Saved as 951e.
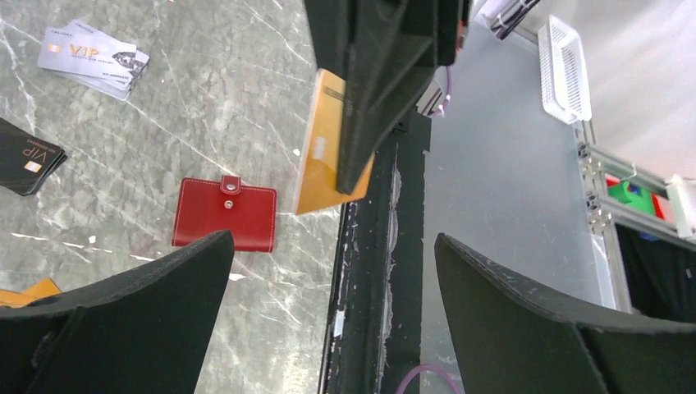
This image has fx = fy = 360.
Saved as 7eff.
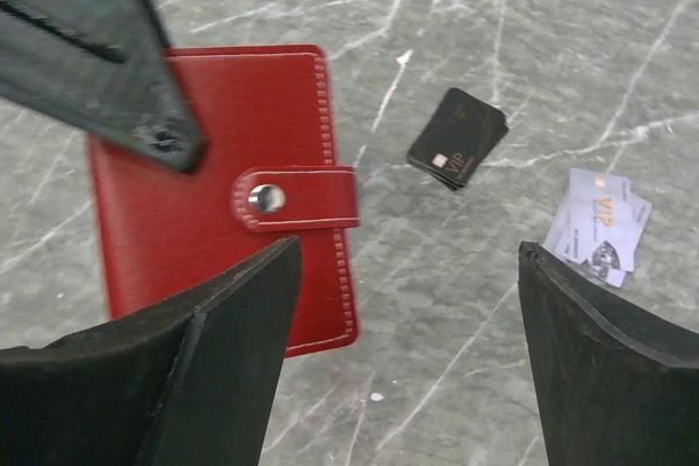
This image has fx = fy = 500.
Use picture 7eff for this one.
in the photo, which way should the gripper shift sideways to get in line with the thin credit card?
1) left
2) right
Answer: 2
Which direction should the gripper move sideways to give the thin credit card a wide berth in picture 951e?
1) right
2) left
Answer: 1
